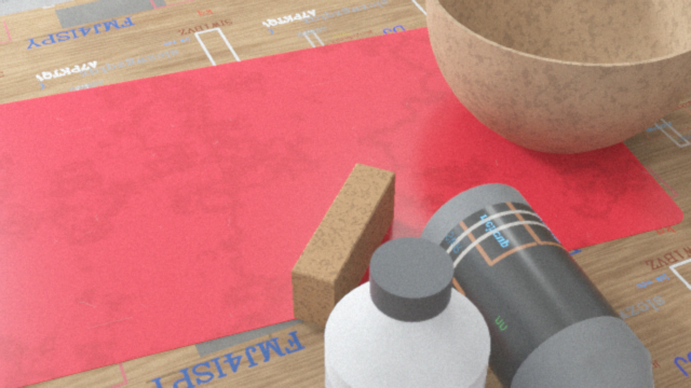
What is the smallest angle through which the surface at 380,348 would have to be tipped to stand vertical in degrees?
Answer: 36 degrees
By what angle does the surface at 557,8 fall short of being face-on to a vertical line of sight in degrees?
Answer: 62 degrees
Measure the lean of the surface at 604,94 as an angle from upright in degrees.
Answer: 5 degrees
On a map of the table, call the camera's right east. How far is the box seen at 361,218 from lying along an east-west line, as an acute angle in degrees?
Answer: 68 degrees
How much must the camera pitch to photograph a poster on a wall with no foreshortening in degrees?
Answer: 42 degrees
